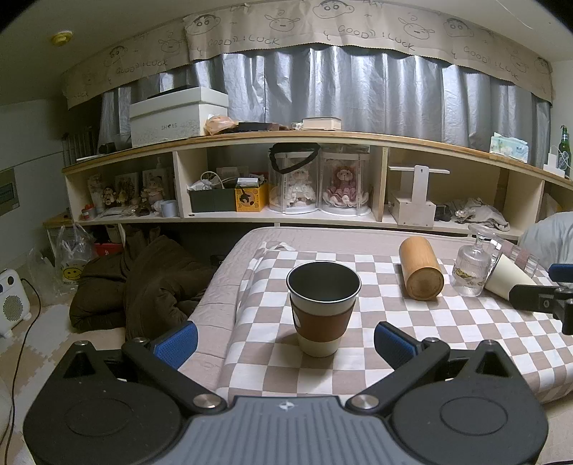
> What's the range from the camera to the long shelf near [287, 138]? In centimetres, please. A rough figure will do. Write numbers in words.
seventy-five centimetres
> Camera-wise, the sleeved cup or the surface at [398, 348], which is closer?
the surface at [398, 348]
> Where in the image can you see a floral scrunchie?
can't see any floral scrunchie
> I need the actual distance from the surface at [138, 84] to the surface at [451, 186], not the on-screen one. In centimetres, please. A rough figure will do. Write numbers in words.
one hundred fifty-three centimetres
